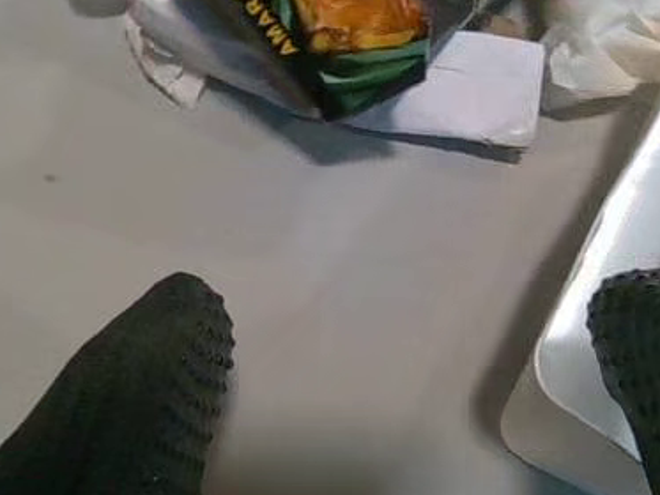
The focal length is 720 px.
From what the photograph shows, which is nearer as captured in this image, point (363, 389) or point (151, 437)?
point (151, 437)

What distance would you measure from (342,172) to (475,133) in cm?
3.3

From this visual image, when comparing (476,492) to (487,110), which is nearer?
(476,492)

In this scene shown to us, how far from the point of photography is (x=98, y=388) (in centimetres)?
7.4

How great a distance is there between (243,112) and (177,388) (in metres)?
0.113

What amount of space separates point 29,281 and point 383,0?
94 mm

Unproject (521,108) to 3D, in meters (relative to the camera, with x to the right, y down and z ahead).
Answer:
(0.045, -0.033, 0.169)

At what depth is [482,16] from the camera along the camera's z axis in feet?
0.632

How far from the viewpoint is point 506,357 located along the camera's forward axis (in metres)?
0.145

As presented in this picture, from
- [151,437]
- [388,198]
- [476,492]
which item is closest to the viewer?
[151,437]

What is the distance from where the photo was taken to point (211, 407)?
99 mm

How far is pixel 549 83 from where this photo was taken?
174 mm

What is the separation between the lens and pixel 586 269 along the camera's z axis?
13.3 cm

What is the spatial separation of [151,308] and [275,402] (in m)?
0.054

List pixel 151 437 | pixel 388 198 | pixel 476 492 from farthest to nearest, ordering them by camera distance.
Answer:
pixel 388 198 → pixel 476 492 → pixel 151 437

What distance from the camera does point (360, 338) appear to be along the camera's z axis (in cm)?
14.8

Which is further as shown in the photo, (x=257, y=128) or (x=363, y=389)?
(x=257, y=128)

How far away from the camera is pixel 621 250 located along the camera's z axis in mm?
131

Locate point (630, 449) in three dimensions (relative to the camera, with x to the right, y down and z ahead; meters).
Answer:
(0.051, 0.035, 0.120)

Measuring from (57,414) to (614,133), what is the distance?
0.153 m

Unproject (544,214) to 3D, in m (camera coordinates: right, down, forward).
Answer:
(0.050, -0.008, 0.166)

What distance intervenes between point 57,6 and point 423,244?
0.124 metres

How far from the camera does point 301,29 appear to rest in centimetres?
14.9
